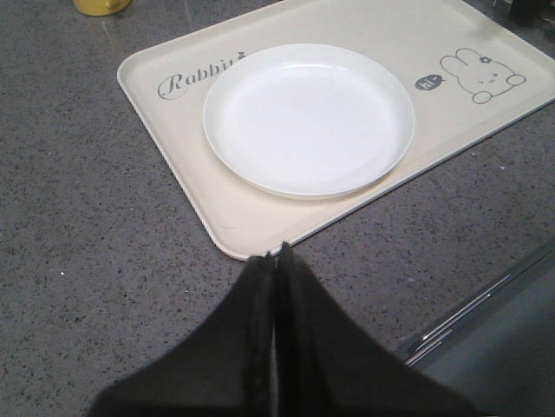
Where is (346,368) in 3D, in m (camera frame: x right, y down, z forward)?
(0.011, 0.028, 0.067)

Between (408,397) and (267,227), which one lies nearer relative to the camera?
(408,397)

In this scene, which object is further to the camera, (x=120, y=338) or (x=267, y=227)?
(x=267, y=227)

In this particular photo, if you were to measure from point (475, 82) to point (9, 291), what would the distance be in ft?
1.423

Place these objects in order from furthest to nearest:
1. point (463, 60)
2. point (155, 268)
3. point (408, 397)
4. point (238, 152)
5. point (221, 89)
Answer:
point (463, 60) → point (221, 89) → point (238, 152) → point (155, 268) → point (408, 397)

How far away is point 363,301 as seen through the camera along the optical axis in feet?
0.960

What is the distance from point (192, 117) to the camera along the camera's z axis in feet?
1.297

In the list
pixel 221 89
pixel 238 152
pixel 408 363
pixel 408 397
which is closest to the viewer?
pixel 408 397

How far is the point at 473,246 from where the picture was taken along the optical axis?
31.7 centimetres

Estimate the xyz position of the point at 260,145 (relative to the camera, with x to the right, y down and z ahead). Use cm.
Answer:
(-1.5, -3.8, 37.0)

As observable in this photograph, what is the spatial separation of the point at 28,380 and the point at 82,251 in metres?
0.090

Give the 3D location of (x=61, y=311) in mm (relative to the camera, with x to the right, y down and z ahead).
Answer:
(-148, 83, 292)

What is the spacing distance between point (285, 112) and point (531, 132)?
21.9cm

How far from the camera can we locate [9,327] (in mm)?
286

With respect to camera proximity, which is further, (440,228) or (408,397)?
(440,228)

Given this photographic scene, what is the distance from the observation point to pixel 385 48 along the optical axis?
450 mm

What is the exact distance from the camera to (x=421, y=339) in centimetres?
27.8

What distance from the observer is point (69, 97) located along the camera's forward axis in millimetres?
415

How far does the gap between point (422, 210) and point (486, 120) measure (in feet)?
0.398

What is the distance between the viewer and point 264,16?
1.576 feet

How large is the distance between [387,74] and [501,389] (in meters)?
0.269

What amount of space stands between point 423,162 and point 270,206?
0.135 m

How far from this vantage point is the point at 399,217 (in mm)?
332
